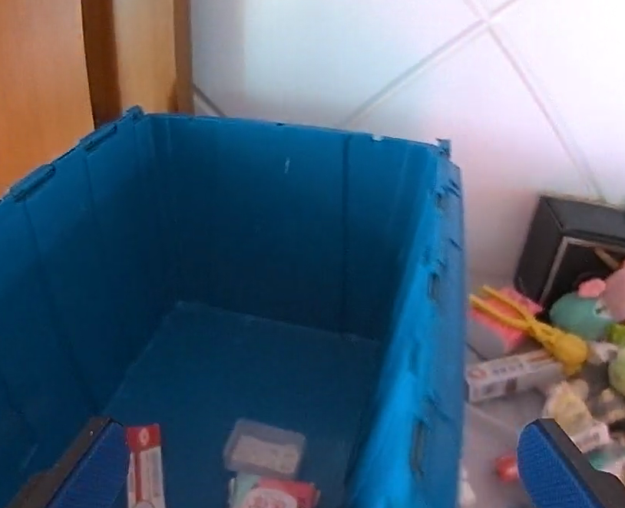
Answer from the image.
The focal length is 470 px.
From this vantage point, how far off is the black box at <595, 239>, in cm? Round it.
62 cm

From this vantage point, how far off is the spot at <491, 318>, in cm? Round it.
64 cm

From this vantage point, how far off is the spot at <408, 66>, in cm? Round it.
63 cm

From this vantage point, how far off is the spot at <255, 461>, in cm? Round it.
49 cm

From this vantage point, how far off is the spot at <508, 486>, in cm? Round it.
47 cm

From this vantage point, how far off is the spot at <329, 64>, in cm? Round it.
62 cm

